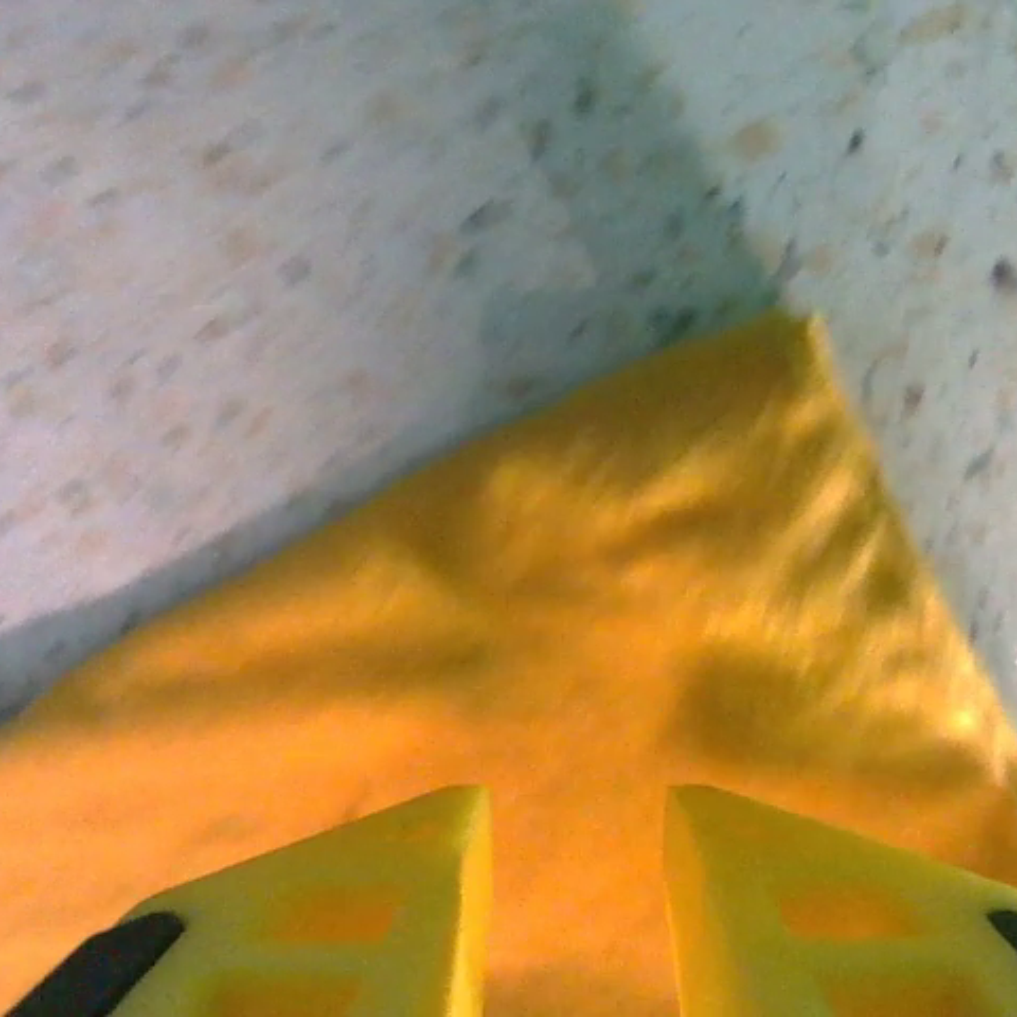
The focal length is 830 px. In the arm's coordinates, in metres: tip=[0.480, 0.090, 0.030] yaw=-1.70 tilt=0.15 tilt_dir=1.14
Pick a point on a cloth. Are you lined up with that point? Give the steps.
Cloth: at (662, 583)
Going straight down, the gripper lands at: (589, 759)
Offset right in the picture ≈ 0.009 m
Offset up in the picture ≈ 0.026 m
Picture right, in the arm's axes = (cos(yaw), sin(yaw)) = (cos(-1.70), sin(-1.70)) = (-0.129, -0.992)
Picture up, in the arm's axes = (-sin(yaw), cos(yaw)) = (0.992, -0.129)
Move = offset right × picture right + offset up × picture up = 0.009 × (-0.129, -0.992) + 0.026 × (0.992, -0.129) = (0.025, -0.012) m
New position = tip + move = (0.480, 0.090) + (0.025, -0.012) = (0.505, 0.078) m
Distance to move = √(0.025² + (-0.012)²) = 0.028 m
Lined up (within 0.02 m)? 0.028 ≥ 0.02, so no
